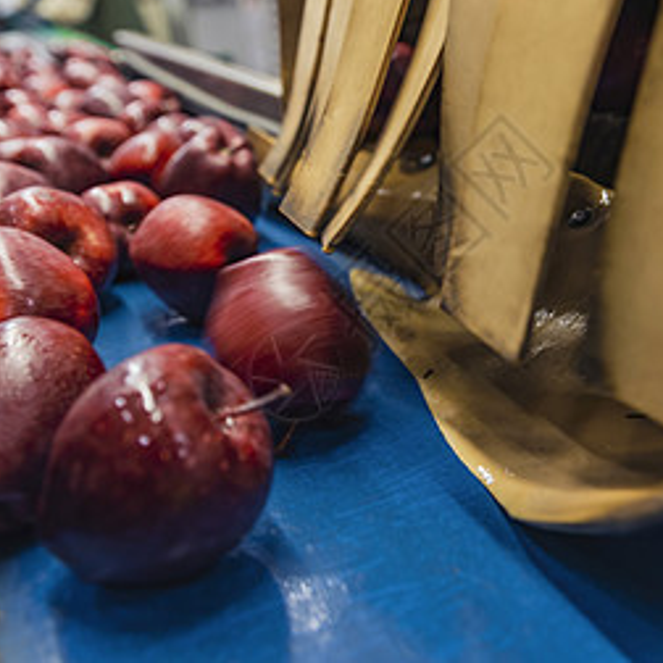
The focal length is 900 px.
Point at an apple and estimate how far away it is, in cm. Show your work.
Position in the image: (156, 469)
Endpoints: (72, 569), (235, 377)
Size in the image = sqrt((235 - 72)^2 + (569 - 377)^2) = 252 px
Actual size: about 7.8 cm
Depth = focal length * actual size / size in the image = 900 * 7.8 / 252 = 27.9 cm
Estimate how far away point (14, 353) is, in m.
0.32
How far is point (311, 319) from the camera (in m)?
0.38
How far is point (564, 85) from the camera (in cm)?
28.2
